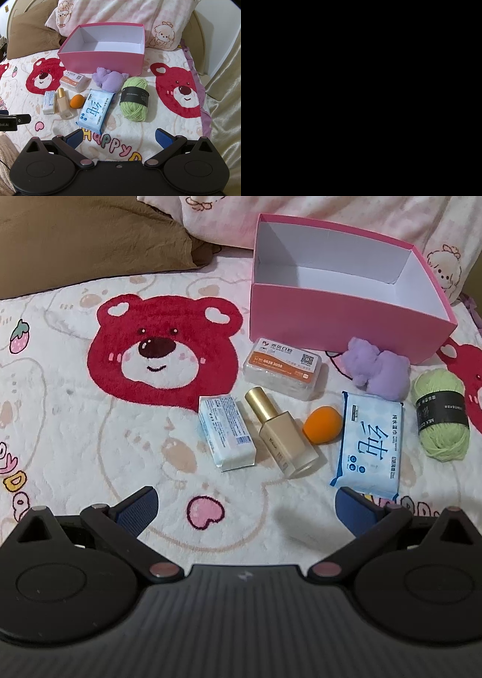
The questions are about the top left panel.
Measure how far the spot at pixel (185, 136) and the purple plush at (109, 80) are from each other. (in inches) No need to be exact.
Best guess: 11 inches.
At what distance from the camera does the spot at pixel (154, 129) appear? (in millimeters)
I'd say 296 millimeters.
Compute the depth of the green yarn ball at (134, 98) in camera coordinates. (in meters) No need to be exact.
Maybe 0.27 meters.
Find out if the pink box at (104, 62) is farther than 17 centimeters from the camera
Yes.
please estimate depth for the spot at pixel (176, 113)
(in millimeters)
313 millimeters from the camera.
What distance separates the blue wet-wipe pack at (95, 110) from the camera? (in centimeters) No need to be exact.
The blue wet-wipe pack at (95, 110) sits about 31 centimeters away.
